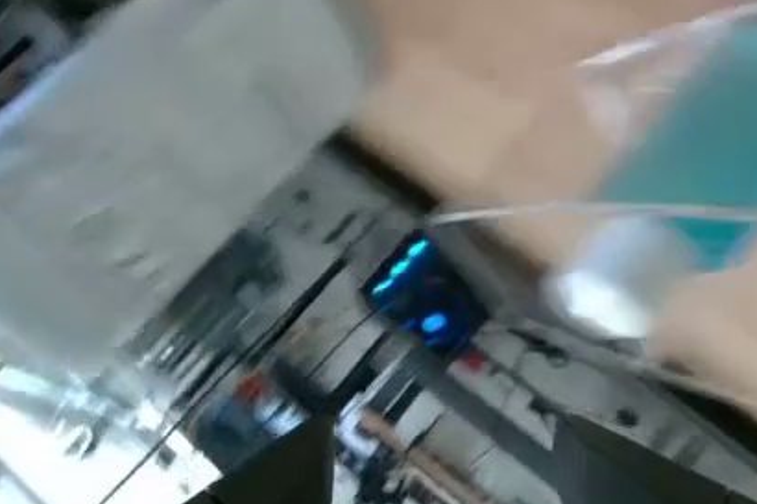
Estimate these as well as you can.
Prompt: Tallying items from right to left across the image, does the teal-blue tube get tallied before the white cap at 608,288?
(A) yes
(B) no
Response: A

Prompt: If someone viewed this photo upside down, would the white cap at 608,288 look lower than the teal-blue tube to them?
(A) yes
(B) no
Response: B

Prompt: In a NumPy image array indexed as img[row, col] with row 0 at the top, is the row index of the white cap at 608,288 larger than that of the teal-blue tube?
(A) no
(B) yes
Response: B

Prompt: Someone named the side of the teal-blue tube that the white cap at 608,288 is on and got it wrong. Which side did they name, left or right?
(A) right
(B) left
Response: A

